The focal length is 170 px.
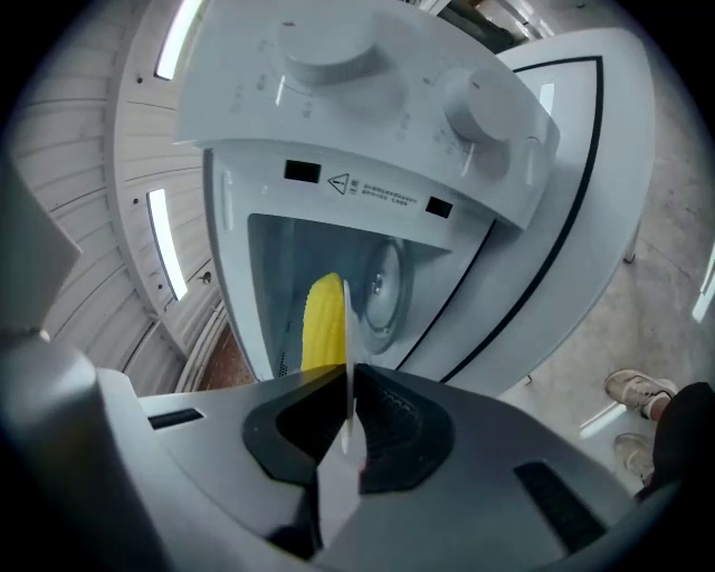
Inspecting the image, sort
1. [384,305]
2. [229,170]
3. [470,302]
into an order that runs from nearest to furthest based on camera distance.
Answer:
1. [229,170]
2. [470,302]
3. [384,305]

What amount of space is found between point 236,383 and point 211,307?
1.608 m

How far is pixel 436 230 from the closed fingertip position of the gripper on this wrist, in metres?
0.128

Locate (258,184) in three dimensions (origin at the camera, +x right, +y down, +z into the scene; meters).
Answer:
(-0.070, -0.072, 0.100)

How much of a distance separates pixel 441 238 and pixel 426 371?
19.1 centimetres

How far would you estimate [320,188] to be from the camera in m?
0.107

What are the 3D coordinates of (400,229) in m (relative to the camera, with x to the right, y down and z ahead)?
(0.035, -0.045, 0.132)

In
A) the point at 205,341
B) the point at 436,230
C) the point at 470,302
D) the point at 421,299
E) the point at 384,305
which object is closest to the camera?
the point at 436,230

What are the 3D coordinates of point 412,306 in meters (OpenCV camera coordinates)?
(0.075, 0.029, 0.220)

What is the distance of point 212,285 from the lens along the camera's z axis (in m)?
2.630

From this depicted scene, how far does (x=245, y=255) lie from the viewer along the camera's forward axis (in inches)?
5.16

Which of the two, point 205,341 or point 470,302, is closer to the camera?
point 470,302

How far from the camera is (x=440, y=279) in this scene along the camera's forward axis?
0.591 ft

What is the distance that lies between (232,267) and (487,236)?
0.250 meters

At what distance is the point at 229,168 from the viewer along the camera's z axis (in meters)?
0.089

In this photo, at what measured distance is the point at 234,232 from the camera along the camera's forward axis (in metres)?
0.118

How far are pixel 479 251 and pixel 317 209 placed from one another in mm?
163

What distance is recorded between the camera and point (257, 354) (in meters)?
0.216

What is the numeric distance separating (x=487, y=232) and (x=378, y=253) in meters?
0.226

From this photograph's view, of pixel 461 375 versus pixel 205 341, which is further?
pixel 205 341

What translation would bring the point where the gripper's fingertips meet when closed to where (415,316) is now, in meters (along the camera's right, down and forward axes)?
(0.085, -0.010, 0.112)

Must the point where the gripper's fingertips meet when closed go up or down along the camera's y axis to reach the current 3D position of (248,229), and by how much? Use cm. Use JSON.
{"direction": "up", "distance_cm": 9.8}

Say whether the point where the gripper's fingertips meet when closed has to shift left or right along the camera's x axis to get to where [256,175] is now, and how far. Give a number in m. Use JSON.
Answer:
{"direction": "left", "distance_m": 0.064}

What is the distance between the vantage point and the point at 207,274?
1907mm

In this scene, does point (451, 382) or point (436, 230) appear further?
point (451, 382)

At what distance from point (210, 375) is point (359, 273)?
2963 mm

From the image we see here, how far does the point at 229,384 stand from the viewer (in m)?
1.871
